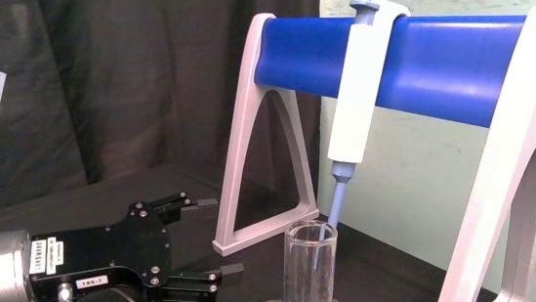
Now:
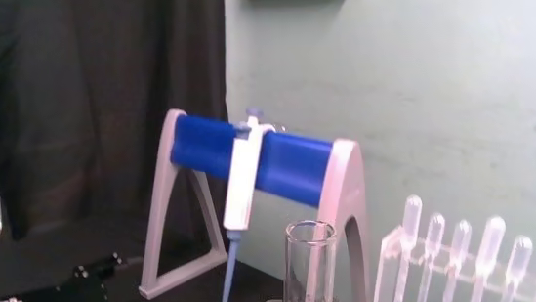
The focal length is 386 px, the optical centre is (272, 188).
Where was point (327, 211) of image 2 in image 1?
[506, 131]
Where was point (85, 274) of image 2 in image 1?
[143, 213]
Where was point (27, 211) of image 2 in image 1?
[100, 153]
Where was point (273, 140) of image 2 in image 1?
[410, 28]
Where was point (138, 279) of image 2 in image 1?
[212, 231]
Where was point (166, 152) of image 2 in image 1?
[249, 70]
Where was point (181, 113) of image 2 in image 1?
[269, 17]
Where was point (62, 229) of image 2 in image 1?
[136, 175]
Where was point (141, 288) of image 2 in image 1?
[215, 242]
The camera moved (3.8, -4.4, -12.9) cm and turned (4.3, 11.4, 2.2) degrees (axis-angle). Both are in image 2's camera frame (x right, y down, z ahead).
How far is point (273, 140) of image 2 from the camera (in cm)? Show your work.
Match in image 1: (410, 28)
Lens distortion: small
With the camera's turn undone = (410, 28) rotated by (-4.3, -11.4, -2.2) degrees = (320, 64)
Shift in y = 64 - 140 = -76 px
Pixels from centre = 64 - 188 = -124 px
Depth = (focal length * move down - pixels from centre * move ahead) / shift = (386 * (-4.4) - (-124) * (-12.9)) / (-76) = (-1698.4 - 1599.6) / (-76) = -3298 / (-76) = 43.4 cm
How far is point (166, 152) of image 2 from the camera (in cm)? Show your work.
Match in image 1: (249, 70)
Lens distortion: small
With the camera's turn undone = (249, 70) rotated by (-4.3, -11.4, -2.2) degrees = (167, 100)
Shift in y = 100 - 152 = -52 px
Pixels from centre = 100 - 188 = -88 px
Depth = (focal length * move down - pixels from centre * move ahead) / shift = (386 * (-4.4) - (-88) * (-12.9)) / (-52) = (-1698.4 - 1135.2) / (-52) = -2833.6 / (-52) = 54.5 cm
